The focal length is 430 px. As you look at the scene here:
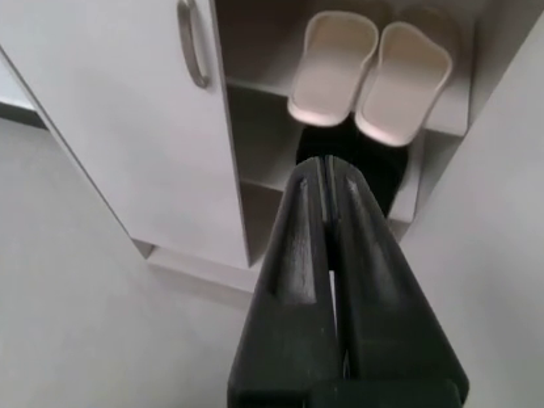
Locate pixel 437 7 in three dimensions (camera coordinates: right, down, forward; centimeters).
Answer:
(21.4, -25.5, 53.6)

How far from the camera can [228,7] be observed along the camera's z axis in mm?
594

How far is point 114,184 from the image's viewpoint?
766 millimetres

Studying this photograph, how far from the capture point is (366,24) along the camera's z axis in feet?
1.732

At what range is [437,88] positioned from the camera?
19.55 inches

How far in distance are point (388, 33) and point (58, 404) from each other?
0.939m

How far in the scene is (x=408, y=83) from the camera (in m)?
0.505

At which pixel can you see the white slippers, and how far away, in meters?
(401, 87), 0.503 meters

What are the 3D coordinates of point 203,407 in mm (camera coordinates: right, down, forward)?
(-135, 404, 864)

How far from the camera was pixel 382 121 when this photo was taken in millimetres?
490

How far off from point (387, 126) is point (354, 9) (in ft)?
0.591

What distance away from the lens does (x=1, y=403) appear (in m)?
0.912

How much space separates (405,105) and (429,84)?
1.67 inches

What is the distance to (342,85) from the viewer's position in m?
0.512
